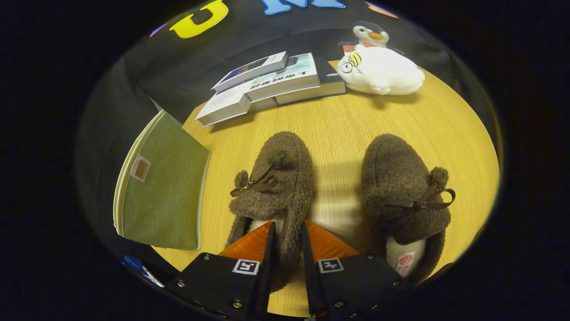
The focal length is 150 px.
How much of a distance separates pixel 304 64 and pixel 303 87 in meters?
0.099

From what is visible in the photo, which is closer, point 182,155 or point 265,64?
point 182,155

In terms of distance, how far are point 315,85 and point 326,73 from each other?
0.253 ft

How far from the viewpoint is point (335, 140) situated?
0.220m

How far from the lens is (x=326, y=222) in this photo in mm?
170

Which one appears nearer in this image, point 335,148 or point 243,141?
point 335,148

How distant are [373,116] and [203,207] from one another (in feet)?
1.256

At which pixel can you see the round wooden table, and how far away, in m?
(347, 125), 0.225 m

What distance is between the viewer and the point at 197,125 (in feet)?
1.481

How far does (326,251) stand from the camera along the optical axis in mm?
79

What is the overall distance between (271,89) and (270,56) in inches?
9.45

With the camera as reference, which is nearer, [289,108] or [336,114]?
[336,114]

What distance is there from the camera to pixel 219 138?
33.9 centimetres

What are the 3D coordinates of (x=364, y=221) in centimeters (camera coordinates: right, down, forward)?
(9.4, 7.9, 15.2)

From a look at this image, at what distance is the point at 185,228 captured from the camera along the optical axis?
7.68 inches

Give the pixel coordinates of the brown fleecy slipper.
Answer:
[274, 187]

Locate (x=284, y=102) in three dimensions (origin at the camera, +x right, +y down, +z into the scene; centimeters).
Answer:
(-1.1, -16.3, 30.1)

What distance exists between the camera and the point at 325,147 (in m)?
0.220

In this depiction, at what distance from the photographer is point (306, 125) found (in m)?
0.255
